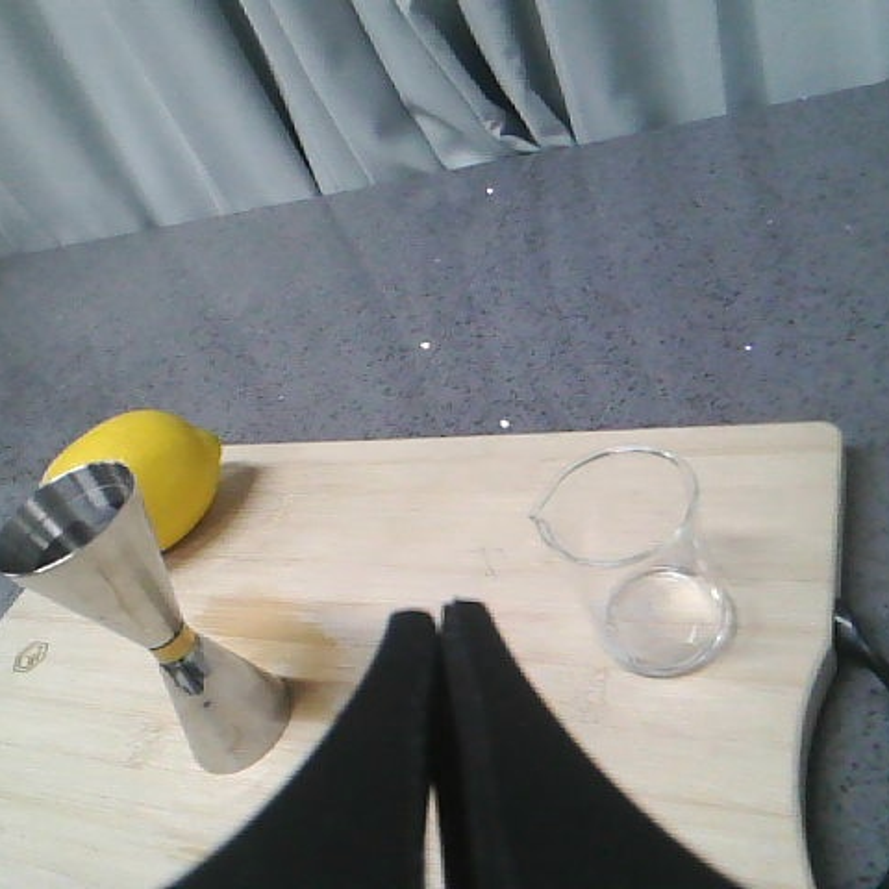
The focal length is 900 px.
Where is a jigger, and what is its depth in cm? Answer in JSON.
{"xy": [76, 545], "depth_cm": 28.8}
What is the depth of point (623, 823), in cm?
6.9
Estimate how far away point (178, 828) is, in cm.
31.8
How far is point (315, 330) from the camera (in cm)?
59.8
